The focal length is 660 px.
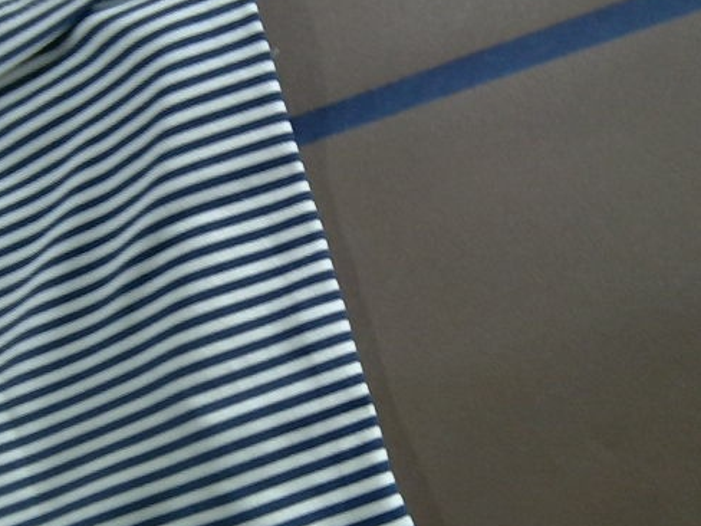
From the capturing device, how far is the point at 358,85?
8.04 inches

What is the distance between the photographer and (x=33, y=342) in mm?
215

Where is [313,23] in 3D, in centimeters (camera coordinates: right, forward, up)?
(-1.2, 21.1, 7.5)

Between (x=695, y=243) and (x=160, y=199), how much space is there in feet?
0.495

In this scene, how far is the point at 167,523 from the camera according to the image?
196mm

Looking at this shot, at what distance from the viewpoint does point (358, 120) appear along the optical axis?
0.664 feet

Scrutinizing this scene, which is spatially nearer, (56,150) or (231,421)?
(231,421)

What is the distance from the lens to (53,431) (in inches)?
8.26

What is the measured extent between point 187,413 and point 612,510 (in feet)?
0.394

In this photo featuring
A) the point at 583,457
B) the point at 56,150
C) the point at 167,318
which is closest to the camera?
the point at 583,457

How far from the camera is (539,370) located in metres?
0.181

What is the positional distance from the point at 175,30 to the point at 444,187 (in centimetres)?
9.8

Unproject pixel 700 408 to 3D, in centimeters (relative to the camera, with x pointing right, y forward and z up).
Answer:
(8.9, 17.2, -3.7)

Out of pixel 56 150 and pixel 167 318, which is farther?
pixel 56 150

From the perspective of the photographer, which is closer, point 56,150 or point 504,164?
point 504,164

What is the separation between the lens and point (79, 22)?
222 millimetres

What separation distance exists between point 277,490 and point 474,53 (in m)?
0.138

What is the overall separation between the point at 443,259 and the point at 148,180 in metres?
0.094

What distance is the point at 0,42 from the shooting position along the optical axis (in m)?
0.227

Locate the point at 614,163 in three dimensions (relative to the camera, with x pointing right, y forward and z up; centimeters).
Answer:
(7.1, 18.5, 2.7)

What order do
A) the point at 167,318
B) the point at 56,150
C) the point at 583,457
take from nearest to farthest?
the point at 583,457
the point at 167,318
the point at 56,150

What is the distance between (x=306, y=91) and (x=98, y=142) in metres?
0.072

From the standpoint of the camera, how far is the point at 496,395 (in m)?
0.182
